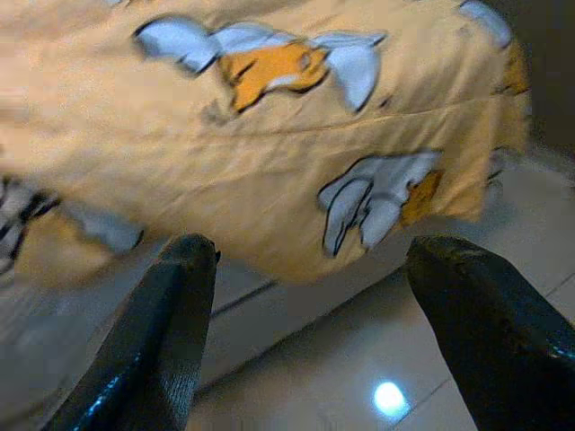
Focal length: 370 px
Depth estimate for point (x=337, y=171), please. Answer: Roughly 48.5 cm from the viewpoint.
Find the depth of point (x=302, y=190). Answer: Roughly 45.4 cm from the viewpoint.
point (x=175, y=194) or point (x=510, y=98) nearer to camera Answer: It's point (x=175, y=194).
